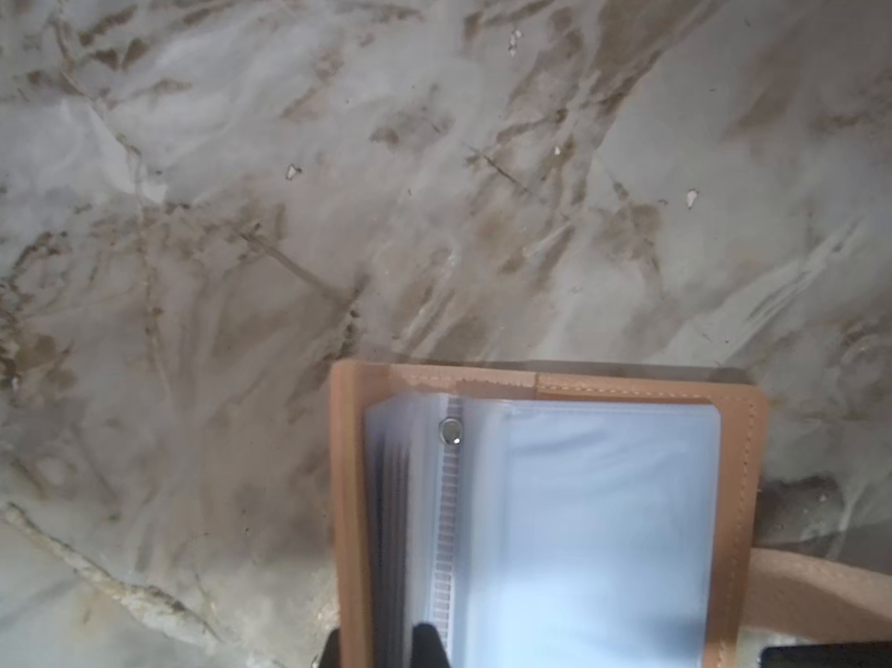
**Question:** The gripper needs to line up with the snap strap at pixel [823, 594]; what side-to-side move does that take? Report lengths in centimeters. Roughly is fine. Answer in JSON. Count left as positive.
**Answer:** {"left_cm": -11}

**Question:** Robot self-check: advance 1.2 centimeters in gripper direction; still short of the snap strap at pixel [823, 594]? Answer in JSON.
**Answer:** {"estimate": true}

